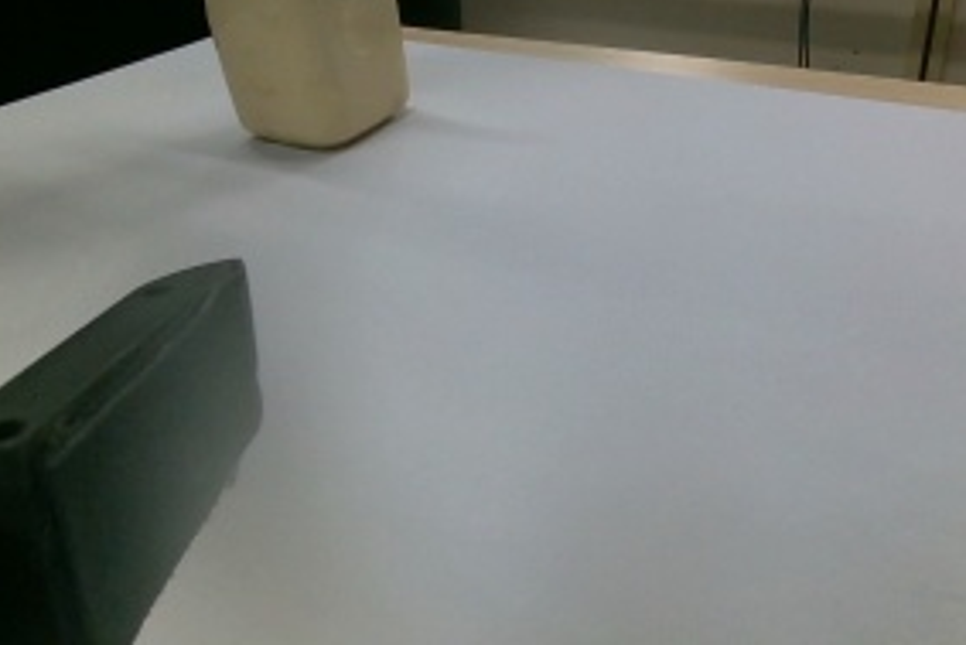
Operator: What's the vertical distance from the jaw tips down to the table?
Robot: approximately 9.4 centimeters
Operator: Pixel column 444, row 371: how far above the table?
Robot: approximately 0.0 centimeters
